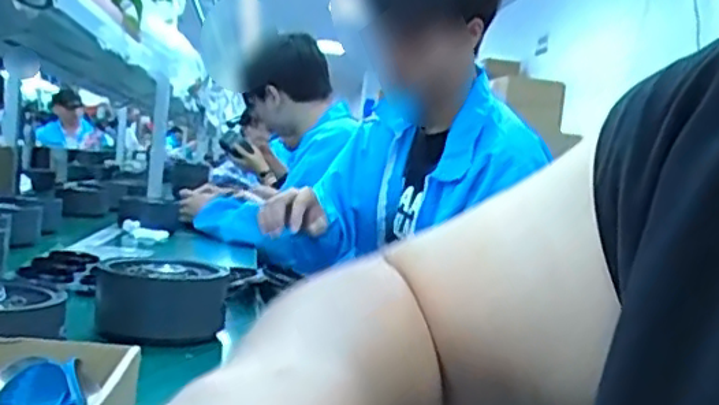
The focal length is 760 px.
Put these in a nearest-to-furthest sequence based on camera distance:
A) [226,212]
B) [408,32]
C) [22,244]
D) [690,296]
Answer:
1. [690,296]
2. [408,32]
3. [22,244]
4. [226,212]

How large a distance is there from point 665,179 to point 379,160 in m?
1.232

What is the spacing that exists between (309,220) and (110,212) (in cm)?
126.1

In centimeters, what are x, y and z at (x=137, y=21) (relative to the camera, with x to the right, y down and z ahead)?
(-58.7, -47.8, 201.5)

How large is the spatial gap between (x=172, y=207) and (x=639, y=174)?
1.784 m

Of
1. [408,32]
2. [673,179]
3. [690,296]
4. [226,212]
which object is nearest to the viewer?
[690,296]

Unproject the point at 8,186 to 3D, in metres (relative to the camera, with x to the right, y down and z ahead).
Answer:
(-1.089, -0.049, 2.369)

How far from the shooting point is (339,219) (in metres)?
1.461

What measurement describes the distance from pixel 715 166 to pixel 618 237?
0.142 ft

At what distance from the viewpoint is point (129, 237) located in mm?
1711

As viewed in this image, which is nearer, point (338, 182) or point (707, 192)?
point (707, 192)

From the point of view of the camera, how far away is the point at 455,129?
1.259m

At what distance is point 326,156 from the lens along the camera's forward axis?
5.841 feet

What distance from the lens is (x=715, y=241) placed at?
22.8cm

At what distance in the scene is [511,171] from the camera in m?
1.205

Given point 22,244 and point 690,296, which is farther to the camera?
point 22,244

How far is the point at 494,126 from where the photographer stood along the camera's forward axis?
1.250m

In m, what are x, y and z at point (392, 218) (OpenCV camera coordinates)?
(0.065, 0.030, 1.475)

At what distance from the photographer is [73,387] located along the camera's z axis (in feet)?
1.484

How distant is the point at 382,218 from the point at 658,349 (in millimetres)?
1262

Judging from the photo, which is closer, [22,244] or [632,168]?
[632,168]

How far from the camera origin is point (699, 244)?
0.231 m

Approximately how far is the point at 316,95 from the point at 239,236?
1.696ft
